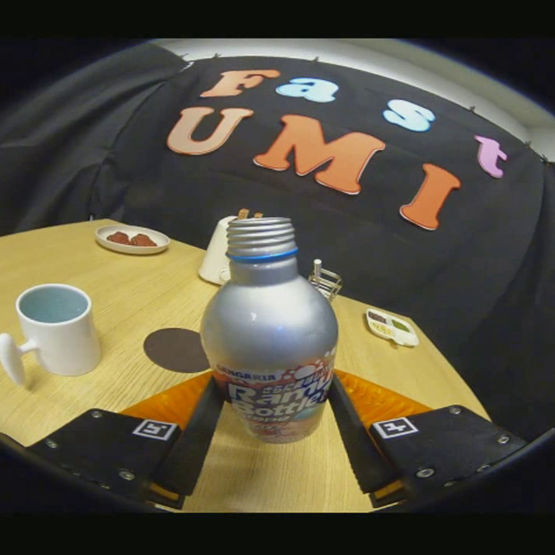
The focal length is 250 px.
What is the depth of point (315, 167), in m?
0.734
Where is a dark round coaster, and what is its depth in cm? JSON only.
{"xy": [174, 349], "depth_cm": 30.3}
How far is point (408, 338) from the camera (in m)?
0.633
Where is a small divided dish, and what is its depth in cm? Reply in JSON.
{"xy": [391, 327], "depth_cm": 67.1}
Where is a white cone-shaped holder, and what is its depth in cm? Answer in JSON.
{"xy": [216, 260], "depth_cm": 54.4}
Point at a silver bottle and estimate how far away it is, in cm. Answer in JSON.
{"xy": [269, 330], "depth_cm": 9.5}
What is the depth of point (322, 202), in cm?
76.8
